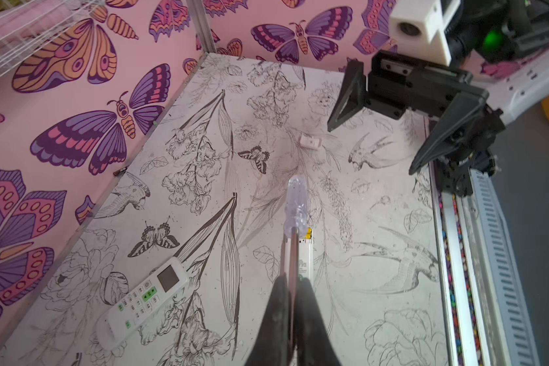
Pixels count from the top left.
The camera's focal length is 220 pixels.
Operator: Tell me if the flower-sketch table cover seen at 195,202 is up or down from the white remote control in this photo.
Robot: up
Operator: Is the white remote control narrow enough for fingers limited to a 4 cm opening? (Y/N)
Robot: N.
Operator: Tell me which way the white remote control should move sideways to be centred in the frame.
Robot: right
